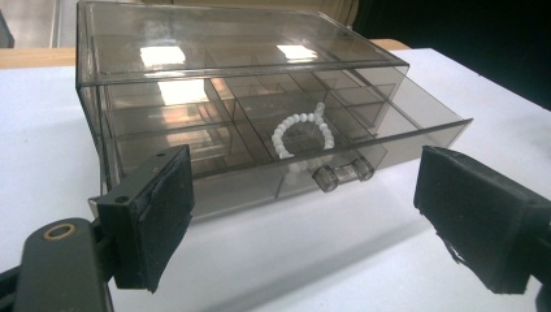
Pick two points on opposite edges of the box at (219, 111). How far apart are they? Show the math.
Physical size ≈ 23.1 cm
Opposite edges: (82, 105), (467, 123)
Size in the image = √((467 - 82)² + (123 - 105)²) = 385 px
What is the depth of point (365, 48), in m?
0.25
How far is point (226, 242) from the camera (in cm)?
19.8
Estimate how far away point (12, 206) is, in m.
0.19
